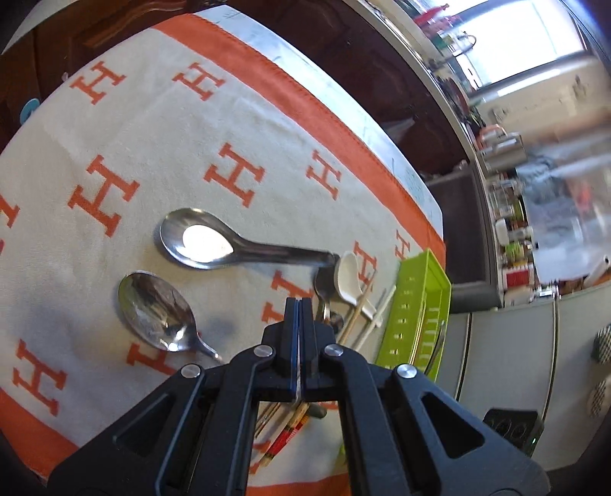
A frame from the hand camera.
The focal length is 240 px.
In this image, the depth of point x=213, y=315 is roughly 0.145 m.
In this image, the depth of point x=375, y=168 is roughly 0.316 m.
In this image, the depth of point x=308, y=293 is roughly 0.197 m.
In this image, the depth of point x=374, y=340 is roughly 0.240 m.
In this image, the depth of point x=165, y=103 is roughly 0.146 m.
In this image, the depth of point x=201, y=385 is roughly 0.062 m.
